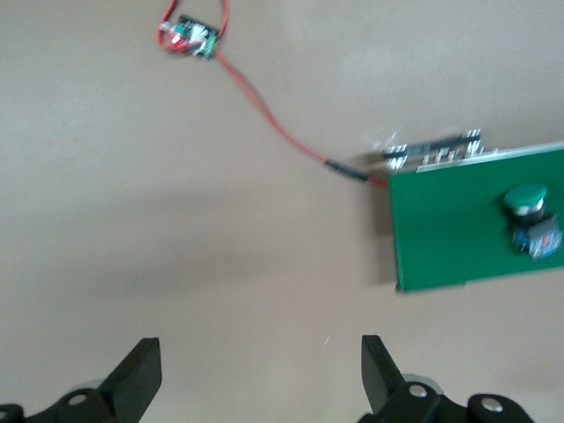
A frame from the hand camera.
To be level with the green-capped button near (x=527, y=194), the gripper must still advance 23 cm.
To line up with the green-capped button near (x=527, y=194), the gripper must shift right.
In the wrist camera image, pointing straight at the green-capped button near (x=527, y=194) requires the gripper to move up.
